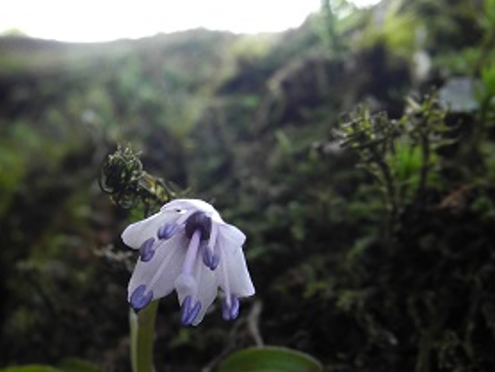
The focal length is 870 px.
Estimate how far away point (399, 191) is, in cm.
14.6
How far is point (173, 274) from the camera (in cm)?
11.5
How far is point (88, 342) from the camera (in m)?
0.167
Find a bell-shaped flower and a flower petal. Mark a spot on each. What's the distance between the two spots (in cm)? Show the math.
Bell-shaped flower: at (189, 260), depth ≈ 11.2 cm
Flower petal: at (161, 267), depth ≈ 11.5 cm
Gap in the image plane ≈ 0.4 cm
Depth gap = 11.5 − 11.2 = 0.3 cm
Distance = √(gap in the image plane² + depth gap²) = √(0.4² + 0.3²) = 0.5 cm
